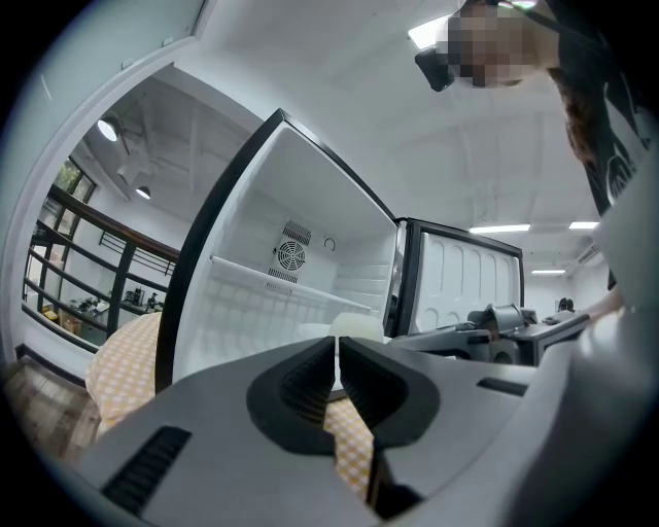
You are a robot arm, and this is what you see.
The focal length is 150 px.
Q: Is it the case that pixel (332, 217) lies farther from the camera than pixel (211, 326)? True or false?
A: true
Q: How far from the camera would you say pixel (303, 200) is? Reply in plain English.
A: Pixel (303, 200) has a depth from the camera of 385mm.
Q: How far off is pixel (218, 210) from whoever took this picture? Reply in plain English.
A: Pixel (218, 210) sits 149mm from the camera.
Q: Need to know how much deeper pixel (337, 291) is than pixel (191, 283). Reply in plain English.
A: Relative to pixel (191, 283), pixel (337, 291) is further back by 361mm.
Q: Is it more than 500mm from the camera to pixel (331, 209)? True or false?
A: false
